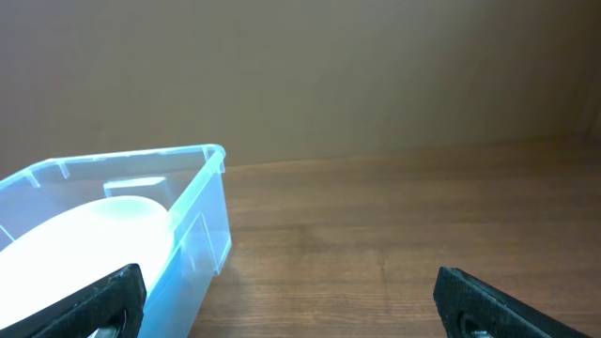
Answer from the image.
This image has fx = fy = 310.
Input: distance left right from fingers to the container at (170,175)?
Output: left 17 cm
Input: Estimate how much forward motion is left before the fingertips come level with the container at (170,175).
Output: about 29 cm
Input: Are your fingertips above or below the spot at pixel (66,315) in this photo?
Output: above
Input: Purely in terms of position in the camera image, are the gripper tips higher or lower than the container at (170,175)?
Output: lower
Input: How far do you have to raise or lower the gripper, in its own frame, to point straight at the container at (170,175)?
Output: down 10 cm
